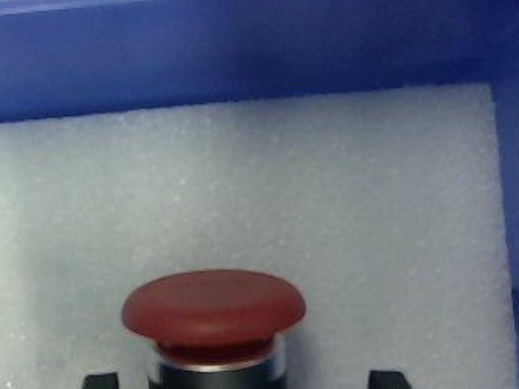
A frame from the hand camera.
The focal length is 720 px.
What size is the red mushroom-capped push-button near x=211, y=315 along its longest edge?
3.7 centimeters or so.
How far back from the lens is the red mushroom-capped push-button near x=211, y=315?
It's 13.8 centimeters away.
